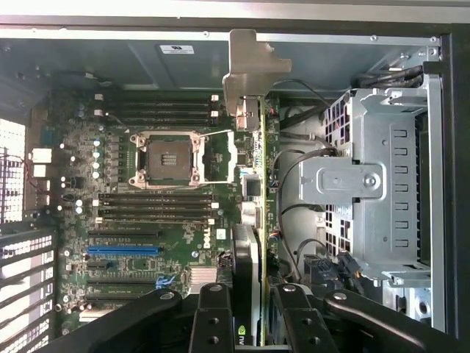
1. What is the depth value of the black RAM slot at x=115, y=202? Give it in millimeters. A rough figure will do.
369
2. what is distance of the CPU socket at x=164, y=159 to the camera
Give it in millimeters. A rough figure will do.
374
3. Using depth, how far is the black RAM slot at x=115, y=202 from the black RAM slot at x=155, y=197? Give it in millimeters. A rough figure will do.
51
